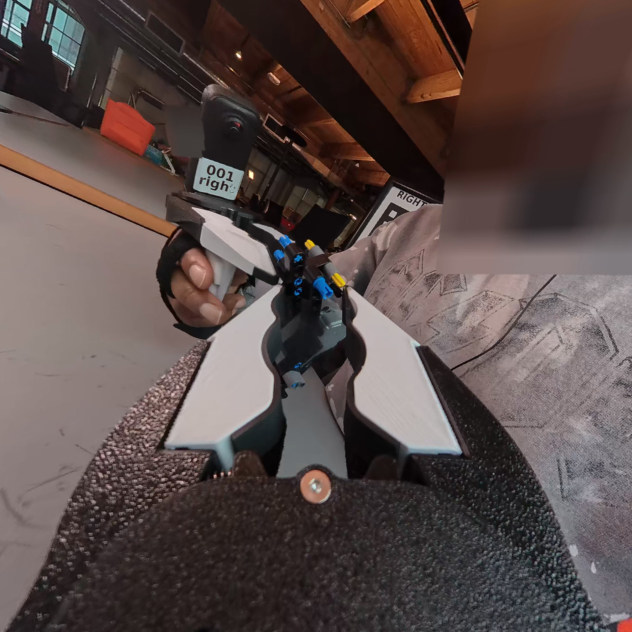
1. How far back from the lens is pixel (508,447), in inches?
2.5 inches
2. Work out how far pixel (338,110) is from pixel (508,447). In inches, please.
177.9 inches
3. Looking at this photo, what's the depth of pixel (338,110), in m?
3.589 metres
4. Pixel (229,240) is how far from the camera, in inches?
6.2 inches
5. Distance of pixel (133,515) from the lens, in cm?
5.1 centimetres
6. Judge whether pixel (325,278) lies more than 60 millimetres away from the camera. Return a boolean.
true
